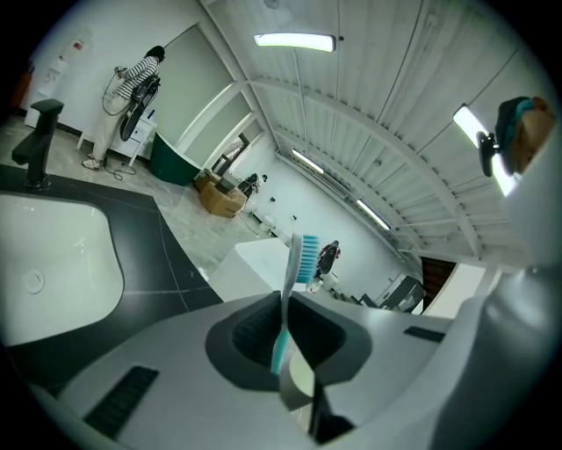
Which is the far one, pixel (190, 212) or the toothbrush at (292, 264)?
pixel (190, 212)
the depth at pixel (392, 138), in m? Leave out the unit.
1.341
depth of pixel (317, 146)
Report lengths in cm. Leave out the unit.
320.4
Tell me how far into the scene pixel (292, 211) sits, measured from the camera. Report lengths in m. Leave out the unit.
4.844
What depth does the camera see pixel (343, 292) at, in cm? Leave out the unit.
417.5
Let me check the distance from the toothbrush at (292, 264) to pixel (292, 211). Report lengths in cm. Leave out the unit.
480.4
